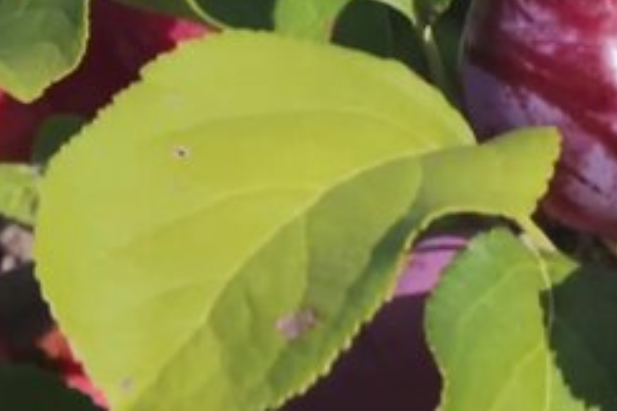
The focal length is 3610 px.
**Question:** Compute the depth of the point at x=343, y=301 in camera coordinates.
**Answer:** 504 mm or so.

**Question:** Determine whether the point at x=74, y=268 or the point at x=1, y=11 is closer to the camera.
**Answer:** Closer: the point at x=74, y=268

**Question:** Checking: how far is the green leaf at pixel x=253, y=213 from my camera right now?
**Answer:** Around 520 mm.

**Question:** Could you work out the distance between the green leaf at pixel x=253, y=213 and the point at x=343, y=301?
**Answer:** About 24 mm, straight-line.

